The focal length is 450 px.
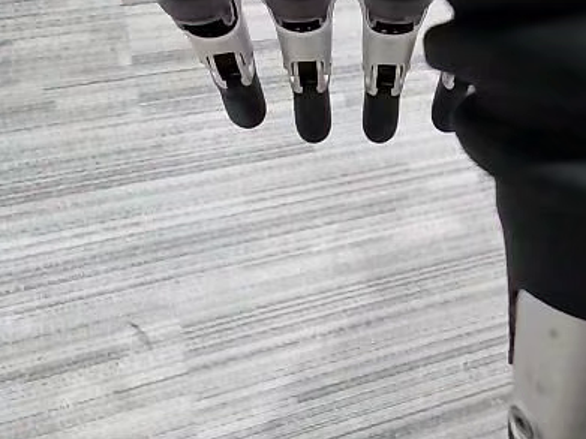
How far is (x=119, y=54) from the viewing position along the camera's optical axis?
0.732m

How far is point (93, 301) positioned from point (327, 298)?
282 mm

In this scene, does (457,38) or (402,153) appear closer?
(457,38)

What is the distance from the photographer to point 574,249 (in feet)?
0.209

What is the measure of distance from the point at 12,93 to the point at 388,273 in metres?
0.577

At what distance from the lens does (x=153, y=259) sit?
1.991 ft

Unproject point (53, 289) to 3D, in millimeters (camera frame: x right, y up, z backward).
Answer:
(-285, -87, -594)

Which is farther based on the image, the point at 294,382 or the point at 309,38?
the point at 294,382

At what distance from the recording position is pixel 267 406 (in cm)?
53.3

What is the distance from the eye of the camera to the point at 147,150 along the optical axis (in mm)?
670

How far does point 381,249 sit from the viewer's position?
1.987ft

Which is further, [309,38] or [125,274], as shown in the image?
[125,274]

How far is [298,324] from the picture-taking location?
22.43 inches

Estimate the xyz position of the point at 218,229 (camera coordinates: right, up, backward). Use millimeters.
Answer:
(-96, -15, -622)

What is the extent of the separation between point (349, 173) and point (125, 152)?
310mm

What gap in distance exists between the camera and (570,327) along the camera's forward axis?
0.071m

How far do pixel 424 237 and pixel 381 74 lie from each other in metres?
0.480

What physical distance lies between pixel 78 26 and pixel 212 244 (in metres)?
0.408

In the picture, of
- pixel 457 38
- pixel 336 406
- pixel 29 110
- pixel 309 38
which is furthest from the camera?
pixel 29 110

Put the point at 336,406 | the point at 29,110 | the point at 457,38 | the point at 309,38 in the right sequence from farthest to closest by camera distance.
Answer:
the point at 29,110
the point at 336,406
the point at 309,38
the point at 457,38

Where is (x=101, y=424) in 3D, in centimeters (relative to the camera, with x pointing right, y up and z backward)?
(-21.1, -23.0, -53.2)

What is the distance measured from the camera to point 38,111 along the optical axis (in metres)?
0.693

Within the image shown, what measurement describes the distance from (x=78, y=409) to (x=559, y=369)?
57.5cm
